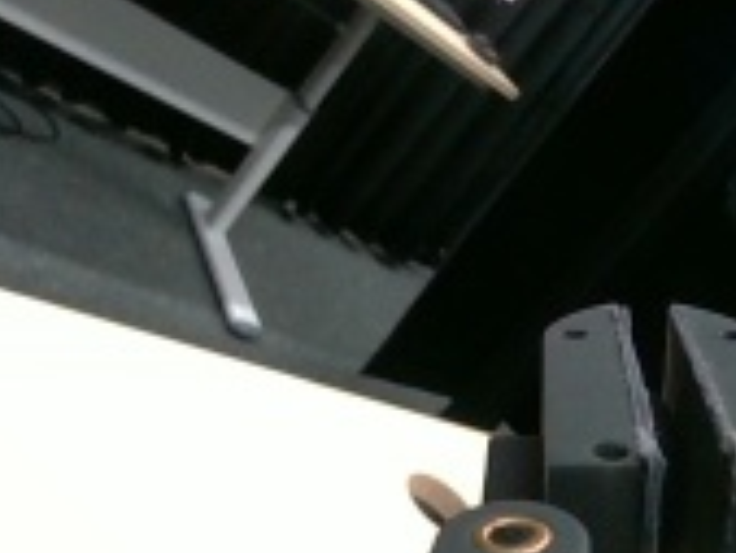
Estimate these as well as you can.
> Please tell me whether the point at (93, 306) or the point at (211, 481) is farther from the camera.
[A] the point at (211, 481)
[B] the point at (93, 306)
B
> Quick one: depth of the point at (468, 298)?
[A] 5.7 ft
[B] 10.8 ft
A
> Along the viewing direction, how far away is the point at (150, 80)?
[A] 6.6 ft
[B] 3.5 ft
A
